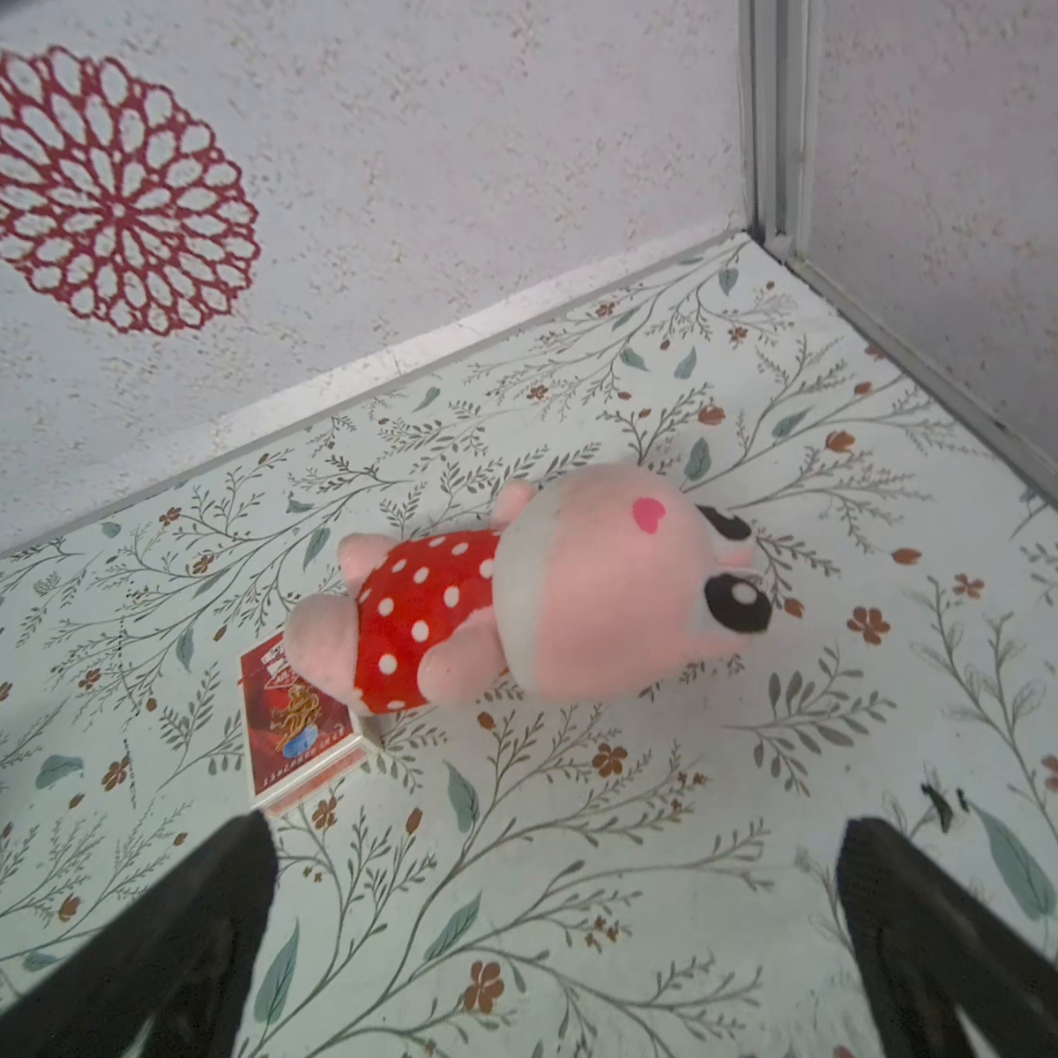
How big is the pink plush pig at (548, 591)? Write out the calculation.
Actual span ≈ 20.5 cm
Edges: (283, 639), (753, 555)
Span in the image = sqrt((753 - 283)^2 + (639 - 555)^2) = 477 px
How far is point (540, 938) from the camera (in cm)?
22.6
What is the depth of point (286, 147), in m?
0.40
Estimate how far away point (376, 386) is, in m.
0.49
